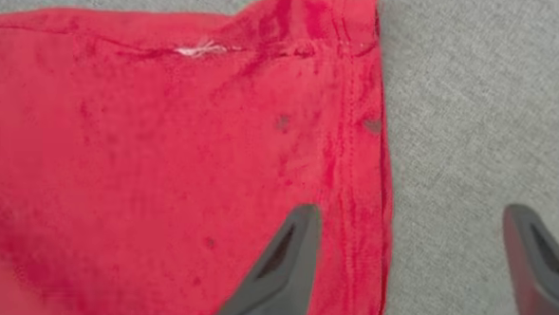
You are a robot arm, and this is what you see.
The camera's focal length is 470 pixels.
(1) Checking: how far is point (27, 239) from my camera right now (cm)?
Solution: 23.0 centimeters
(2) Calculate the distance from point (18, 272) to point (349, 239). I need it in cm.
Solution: 14.3 centimeters
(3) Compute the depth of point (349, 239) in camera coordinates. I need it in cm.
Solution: 20.5 centimeters
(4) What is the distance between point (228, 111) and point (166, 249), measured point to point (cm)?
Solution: 6.6 centimeters
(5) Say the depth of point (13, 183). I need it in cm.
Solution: 23.3 centimeters
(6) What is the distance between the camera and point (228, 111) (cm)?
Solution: 21.8 centimeters
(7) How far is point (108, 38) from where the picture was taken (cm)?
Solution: 22.8 centimeters
